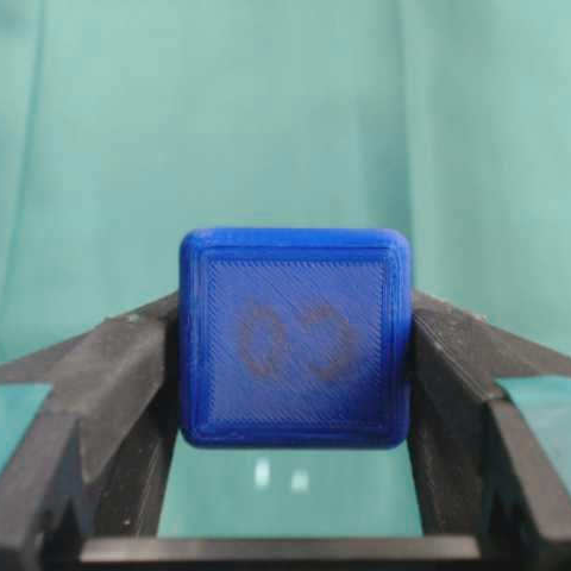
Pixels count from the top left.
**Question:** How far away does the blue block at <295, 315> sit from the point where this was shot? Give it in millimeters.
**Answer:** 139

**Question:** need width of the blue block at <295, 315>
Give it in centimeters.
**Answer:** 4.2

